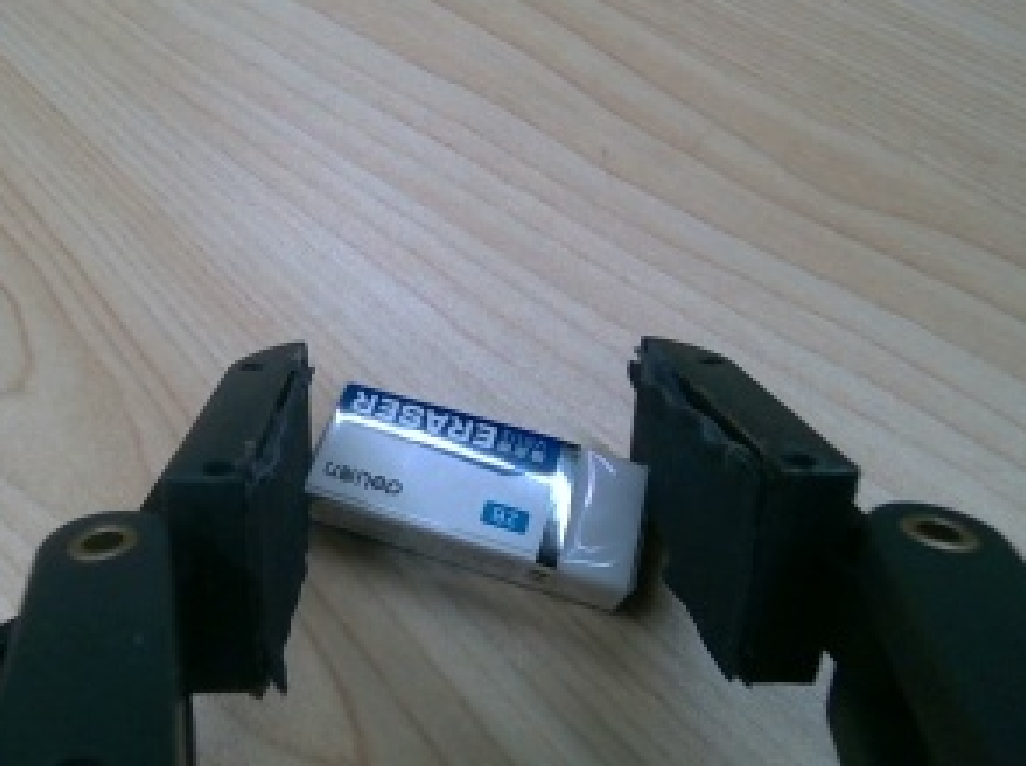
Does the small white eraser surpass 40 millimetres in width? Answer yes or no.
No
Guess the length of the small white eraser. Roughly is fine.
Roughly 37 millimetres
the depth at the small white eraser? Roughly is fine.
Roughly 83 millimetres
